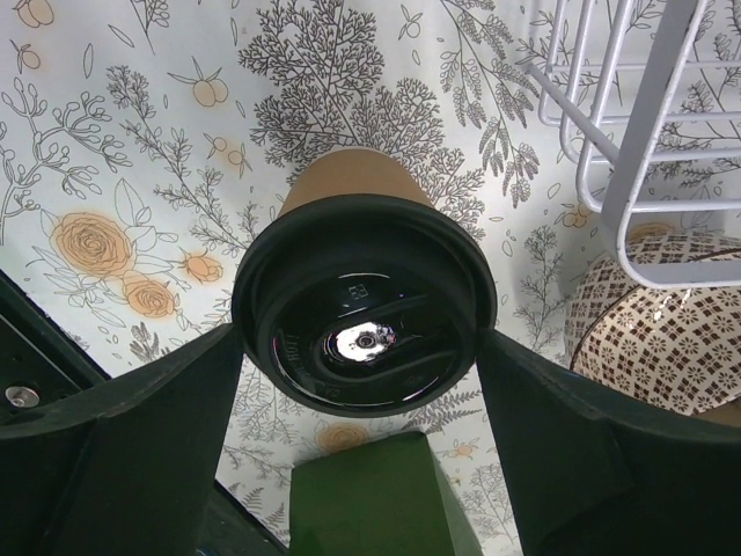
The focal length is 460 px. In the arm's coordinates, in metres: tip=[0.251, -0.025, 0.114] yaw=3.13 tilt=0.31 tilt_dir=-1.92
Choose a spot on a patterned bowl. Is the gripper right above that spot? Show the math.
Patterned bowl: at (662, 346)
Where the gripper would land: (357, 337)
Offset right in the image ≈ 0.190 m
Offset up in the image ≈ -0.083 m
Image right, in the arm's axes = (cos(yaw), sin(yaw)) = (cos(3.13), sin(3.13)) = (-1.000, 0.012)
Image up, in the arm's axes = (-sin(yaw), cos(yaw)) = (-0.012, -1.000)
Move = offset right · image right + offset up · image up = 0.190 · (-1.000, 0.012) + (-0.083) · (-0.012, -1.000) = (-0.189, 0.085) m
Goal = tip + move = (0.251, -0.025) + (-0.189, 0.085) = (0.062, 0.060) m
Distance to move = √((-0.189)² + 0.085²) = 0.207 m
Lined up (within 0.02 m)? 0.207 ≥ 0.02, so no
